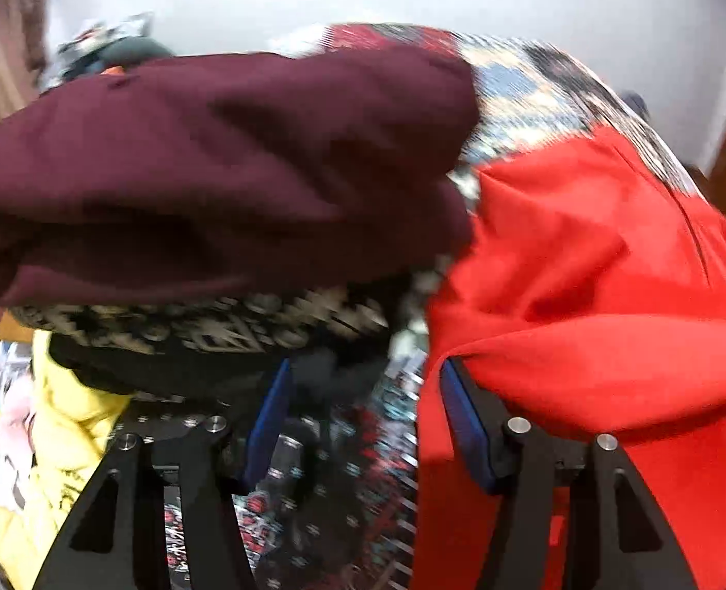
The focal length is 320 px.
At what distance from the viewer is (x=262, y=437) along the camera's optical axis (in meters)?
0.078

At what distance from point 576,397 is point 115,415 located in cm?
27.1

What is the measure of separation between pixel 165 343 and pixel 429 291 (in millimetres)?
130

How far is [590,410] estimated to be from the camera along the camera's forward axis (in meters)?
0.081

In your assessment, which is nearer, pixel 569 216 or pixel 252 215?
pixel 252 215

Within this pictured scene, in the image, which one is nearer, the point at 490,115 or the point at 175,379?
the point at 175,379

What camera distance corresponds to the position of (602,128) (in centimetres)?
21.4

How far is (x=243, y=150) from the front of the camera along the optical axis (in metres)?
0.076

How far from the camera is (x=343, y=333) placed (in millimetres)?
141

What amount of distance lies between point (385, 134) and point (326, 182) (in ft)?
0.072

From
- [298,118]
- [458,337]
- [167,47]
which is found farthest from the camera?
[167,47]

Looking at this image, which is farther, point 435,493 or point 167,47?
point 167,47

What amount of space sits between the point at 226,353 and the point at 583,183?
0.249 metres

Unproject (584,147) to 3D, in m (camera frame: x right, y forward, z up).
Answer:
(0.183, 0.193, 0.120)

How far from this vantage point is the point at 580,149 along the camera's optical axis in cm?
19.0

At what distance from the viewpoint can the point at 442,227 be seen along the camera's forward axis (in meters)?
0.131

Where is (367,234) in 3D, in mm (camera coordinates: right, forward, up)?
(2, 110, 21)

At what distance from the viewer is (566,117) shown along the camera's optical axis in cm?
31.2

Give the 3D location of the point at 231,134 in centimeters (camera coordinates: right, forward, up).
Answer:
(-3.6, 7.3, 4.4)

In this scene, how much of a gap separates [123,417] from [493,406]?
0.757 feet

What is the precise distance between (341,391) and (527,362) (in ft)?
0.274

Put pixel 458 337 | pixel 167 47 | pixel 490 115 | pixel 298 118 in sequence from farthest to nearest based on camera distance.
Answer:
pixel 167 47
pixel 490 115
pixel 458 337
pixel 298 118

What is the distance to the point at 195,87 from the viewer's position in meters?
0.067
